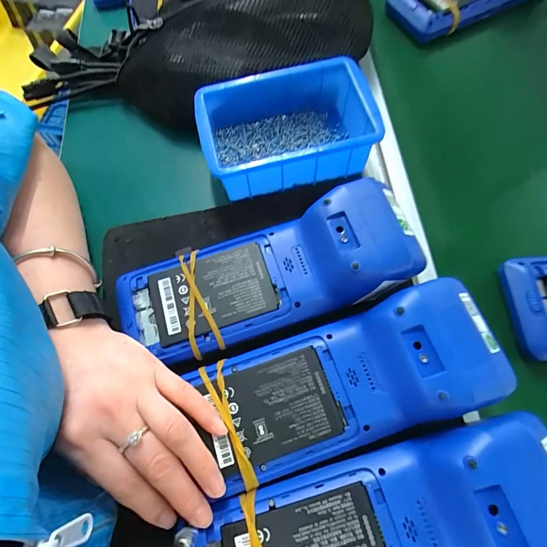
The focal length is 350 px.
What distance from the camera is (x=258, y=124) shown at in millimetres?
336

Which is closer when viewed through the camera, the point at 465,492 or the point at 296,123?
the point at 465,492

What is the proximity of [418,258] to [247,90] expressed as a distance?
0.206 metres

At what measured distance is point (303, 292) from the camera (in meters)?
0.258

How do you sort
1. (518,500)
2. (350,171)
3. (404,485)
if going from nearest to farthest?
(518,500) → (404,485) → (350,171)

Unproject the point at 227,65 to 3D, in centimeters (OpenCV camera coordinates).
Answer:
(-4.1, -18.6, 31.2)

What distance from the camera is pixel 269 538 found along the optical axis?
204 mm

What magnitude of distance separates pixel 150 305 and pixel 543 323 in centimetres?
29.4

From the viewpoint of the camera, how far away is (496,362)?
0.206 meters

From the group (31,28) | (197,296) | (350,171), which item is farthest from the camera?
(31,28)

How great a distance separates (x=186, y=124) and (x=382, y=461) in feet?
1.077

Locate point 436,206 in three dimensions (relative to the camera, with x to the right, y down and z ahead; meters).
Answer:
(0.384, -0.158, 0.821)

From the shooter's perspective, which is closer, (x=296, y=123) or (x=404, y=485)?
(x=404, y=485)

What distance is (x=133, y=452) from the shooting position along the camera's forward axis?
0.191 m

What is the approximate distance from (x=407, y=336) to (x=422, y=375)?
0.024 meters

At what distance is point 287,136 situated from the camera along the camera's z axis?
0.337 metres

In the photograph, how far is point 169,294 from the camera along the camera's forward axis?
0.264 metres

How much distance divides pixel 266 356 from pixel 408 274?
114 millimetres

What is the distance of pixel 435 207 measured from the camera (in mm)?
821

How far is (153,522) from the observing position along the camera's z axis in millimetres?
205

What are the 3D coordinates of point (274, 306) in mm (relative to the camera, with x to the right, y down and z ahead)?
(1, 25, 257)

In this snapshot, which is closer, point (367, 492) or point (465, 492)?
point (465, 492)

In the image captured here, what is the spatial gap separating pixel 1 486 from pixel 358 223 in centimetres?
22.5
